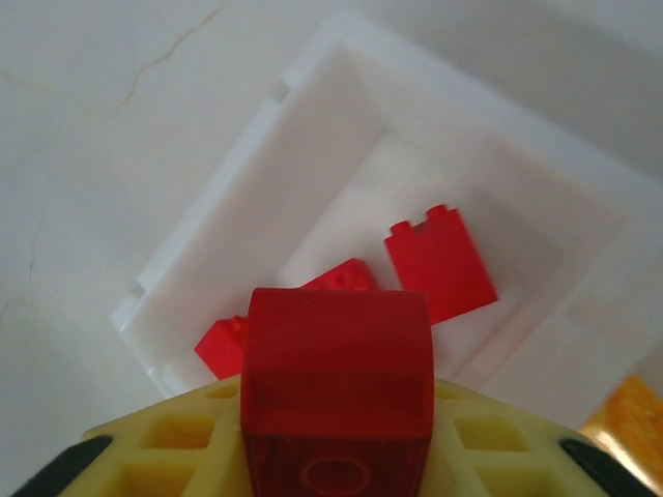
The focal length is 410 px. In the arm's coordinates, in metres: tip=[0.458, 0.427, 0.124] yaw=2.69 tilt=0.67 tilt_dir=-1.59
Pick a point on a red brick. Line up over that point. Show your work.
Red brick: at (337, 362)
Where the gripper would land: (335, 394)
Error right in the image ≈ 0.009 m
Error up in the image ≈ 0.011 m
Image right, in the arm's axes = (cos(yaw), sin(yaw)) = (cos(2.69), sin(2.69)) = (-0.900, 0.436)
Image up, in the arm's axes = (-sin(yaw), cos(yaw)) = (-0.436, -0.900)
Move = error right × image right + error up × image up = 0.009 × (-0.900, 0.436) + 0.011 × (-0.436, -0.900) = (-0.013, -0.006) m
Goal = tip + move = (0.458, 0.427) + (-0.013, -0.006) = (0.445, 0.421) m
Length of the move = √((-0.013)² + (-0.006)²) = 0.014 m
Already lined up (within 0.02 m)? 0.014 < 0.02, so yes
